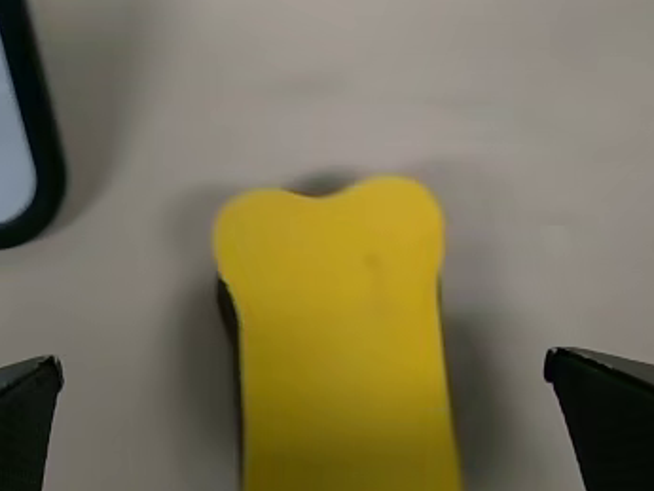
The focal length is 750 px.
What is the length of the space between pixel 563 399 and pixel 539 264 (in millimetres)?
35

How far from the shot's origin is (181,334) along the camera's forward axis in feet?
0.417

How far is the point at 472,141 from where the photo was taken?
0.443 feet

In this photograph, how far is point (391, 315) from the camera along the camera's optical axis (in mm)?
110

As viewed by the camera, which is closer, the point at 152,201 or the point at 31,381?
the point at 31,381

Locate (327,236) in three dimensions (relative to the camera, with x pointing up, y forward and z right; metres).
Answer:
(0.001, 0.113, 0.000)

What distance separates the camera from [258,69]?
5.18 inches

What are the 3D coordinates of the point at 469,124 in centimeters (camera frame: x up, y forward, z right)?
(2.1, 13.5, 2.4)

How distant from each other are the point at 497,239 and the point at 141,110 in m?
0.065

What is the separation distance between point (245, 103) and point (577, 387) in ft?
0.232

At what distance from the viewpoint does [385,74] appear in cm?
13.4

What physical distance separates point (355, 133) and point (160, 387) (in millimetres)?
55

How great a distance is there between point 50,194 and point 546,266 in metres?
0.084

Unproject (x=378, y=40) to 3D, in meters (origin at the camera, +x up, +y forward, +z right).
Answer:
(0.035, 0.135, 0.008)

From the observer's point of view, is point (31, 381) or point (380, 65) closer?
point (31, 381)

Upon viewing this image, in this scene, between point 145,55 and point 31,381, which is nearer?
point 31,381

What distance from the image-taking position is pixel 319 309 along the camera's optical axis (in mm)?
110

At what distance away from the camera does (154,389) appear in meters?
0.124

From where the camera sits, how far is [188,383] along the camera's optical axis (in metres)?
0.125

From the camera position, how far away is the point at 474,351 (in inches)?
5.01
